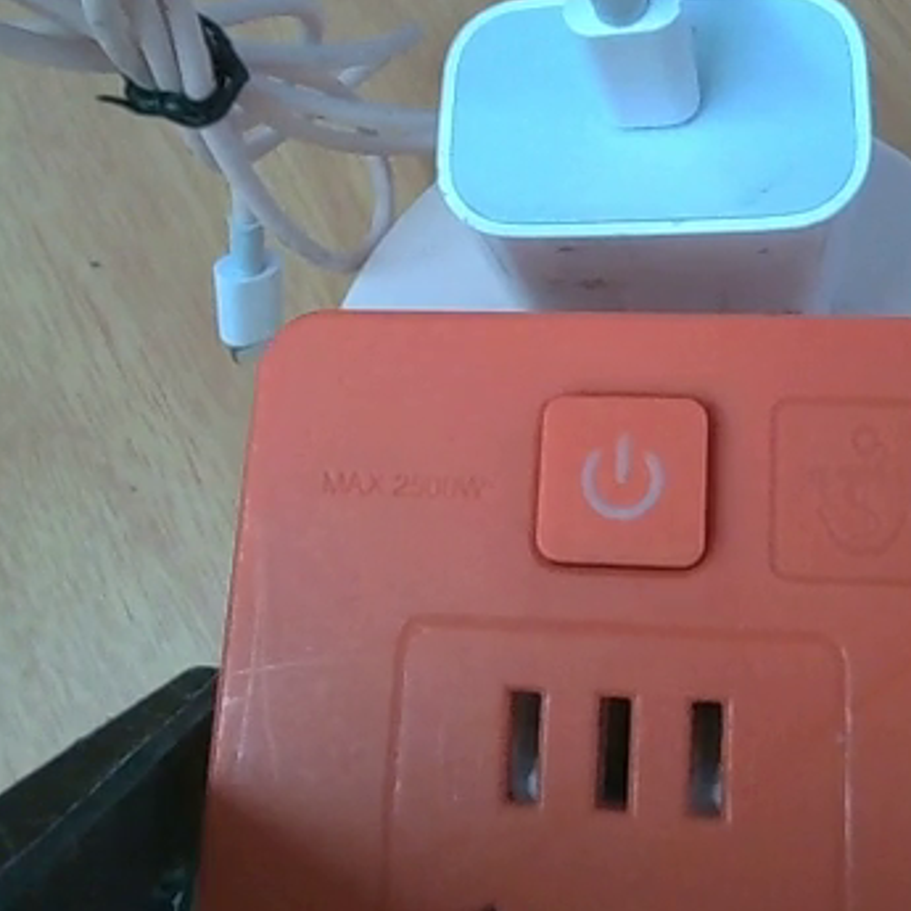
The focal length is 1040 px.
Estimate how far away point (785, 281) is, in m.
0.107
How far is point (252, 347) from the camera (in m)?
0.153
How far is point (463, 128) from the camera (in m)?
0.104
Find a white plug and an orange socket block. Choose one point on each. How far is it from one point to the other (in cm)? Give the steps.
White plug: pixel (698, 215), depth ≈ 9.9 cm
Orange socket block: pixel (632, 685), depth ≈ 7.1 cm
Difference across the image ≈ 3.7 cm
Depth difference = 9.9 - 7.1 = 2.8 cm
Straight-line distance = √(difference across the image² + depth difference²) = √(3.7² + 2.8²) = 4.6 cm
